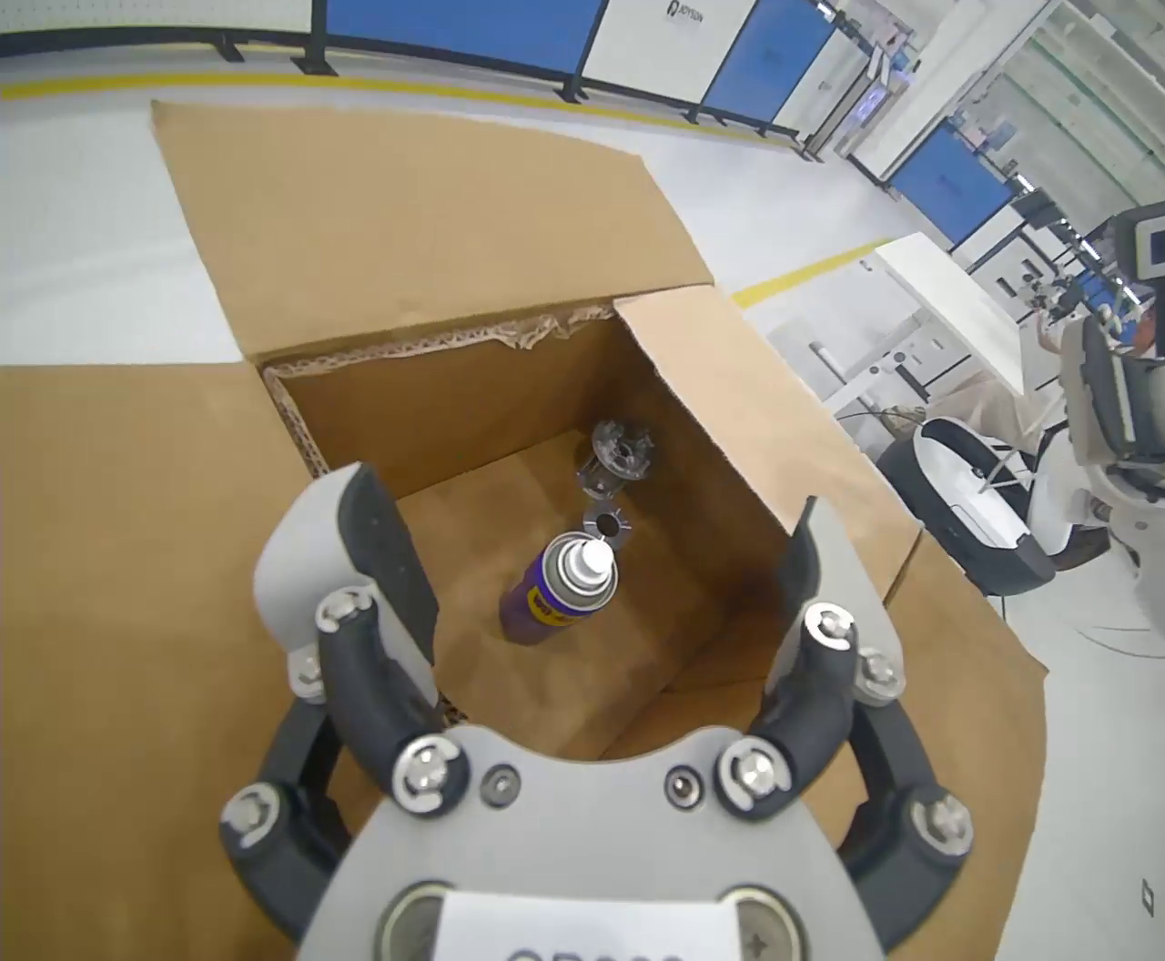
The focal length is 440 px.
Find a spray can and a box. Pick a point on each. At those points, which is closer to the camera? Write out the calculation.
Spray can: pixel (572, 579), depth ≈ 21.5 cm
Box: pixel (439, 298), depth ≈ 19.2 cm
Compare the depths: 19.2 < 21.5
Closer to the camera: box
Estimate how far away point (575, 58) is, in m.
2.438
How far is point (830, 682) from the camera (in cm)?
7.4
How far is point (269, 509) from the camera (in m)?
0.124
